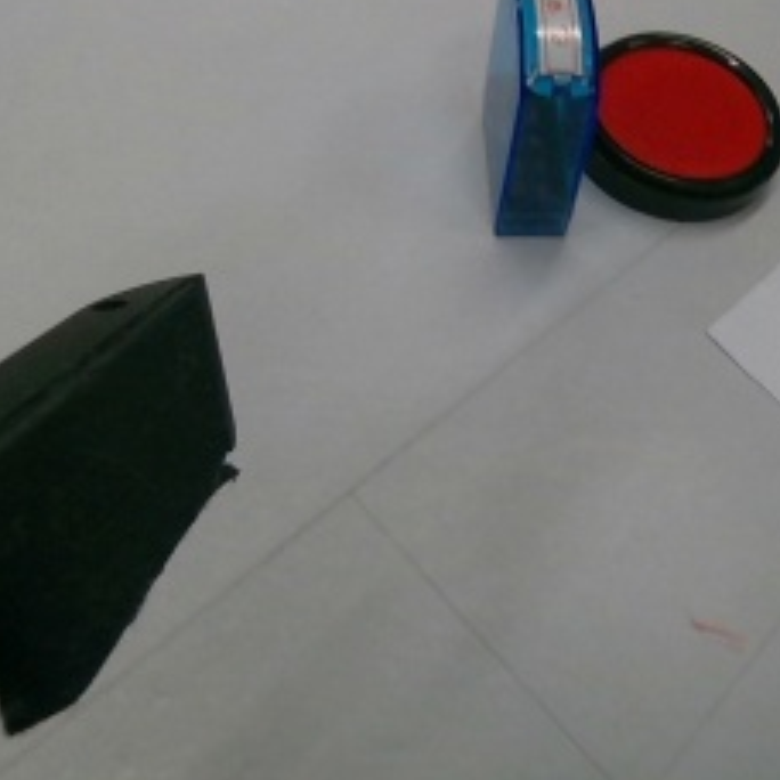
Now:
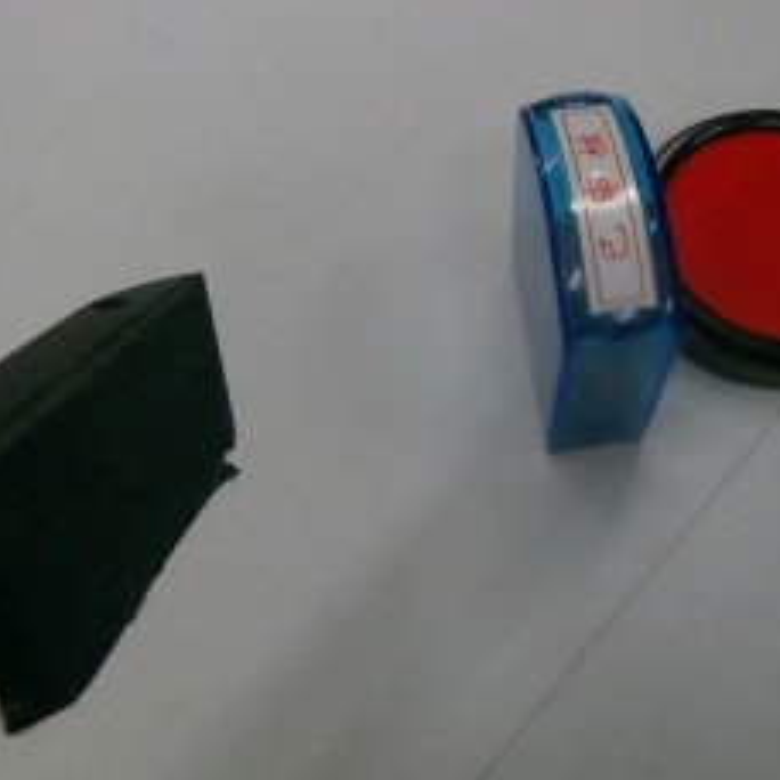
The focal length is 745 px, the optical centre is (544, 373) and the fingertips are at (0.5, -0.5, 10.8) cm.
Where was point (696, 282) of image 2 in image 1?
[614, 131]
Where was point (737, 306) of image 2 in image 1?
[642, 148]
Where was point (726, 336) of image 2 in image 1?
[631, 166]
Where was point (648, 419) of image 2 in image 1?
[569, 214]
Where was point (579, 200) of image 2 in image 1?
[542, 21]
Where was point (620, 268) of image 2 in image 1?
[563, 52]
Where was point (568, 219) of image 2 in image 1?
[533, 38]
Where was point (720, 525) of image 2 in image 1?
[615, 298]
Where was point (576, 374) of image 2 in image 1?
[521, 143]
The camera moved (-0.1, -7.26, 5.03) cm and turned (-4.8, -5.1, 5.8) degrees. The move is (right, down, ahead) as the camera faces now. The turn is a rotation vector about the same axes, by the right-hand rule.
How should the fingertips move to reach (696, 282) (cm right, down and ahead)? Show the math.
Same point in image 1: (614, 131)
Lens distortion: small
With the camera's turn undone = (614, 131) rotated by (4.8, 5.1, -5.8) degrees = (656, 47)
Parallax in y = 47 - 282 = -235 px
Pixels from centre = 47 - 373 = -326 px
Depth = (focal length × move down - pixels from centre × move ahead) / parallax = (745 × (-7.26) - (-326) × 5.03) / (-235) = (-5408.7 - (-1639.78)) / (-235) = -3768.92 / (-235) = 16.0 cm
Right of the camera = (x - centre x) × depth / focal length = (696 - 544) × 16.0 / 745 = 3.3 cm
Down from the camera = (y - centre y) × depth / focal length = (282 - 373) × 16.0 / 745 = -2.0 cm
Offset = (right, down, depth) - fingertips = (3.3, -2.0, 16.0) - (0.5, -0.5, 10.8) = (2.8, -1.5, 5.2) cm
Between the fingers? no
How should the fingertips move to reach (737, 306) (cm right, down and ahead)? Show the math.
Same point in image 1: (642, 148)
Lens distortion: small
With the camera's turn undone = (642, 148) rotated by (4.8, 5.1, -5.8) degrees = (687, 61)
Parallax in y = 61 - 306 = -245 px
Pixels from centre = 61 - 373 = -312 px
Depth = (focal length × move down - pixels from centre × move ahead) / parallax = (745 × (-7.26) - (-312) × 5.03) / (-245) = (-5408.7 - (-1569.36)) / (-245) = -3839.34 / (-245) = 15.7 cm
Right of the camera = (x - centre x) × depth / focal length = (737 - 544) × 15.7 / 745 = 4.1 cm
Down from the camera = (y - centre y) × depth / focal length = (306 - 373) × 15.7 / 745 = -1.4 cm
Offset = (right, down, depth) - fingertips = (4.1, -1.4, 15.7) - (0.5, -0.5, 10.8) = (3.6, -0.9, 4.9) cm
Between the fingers? no
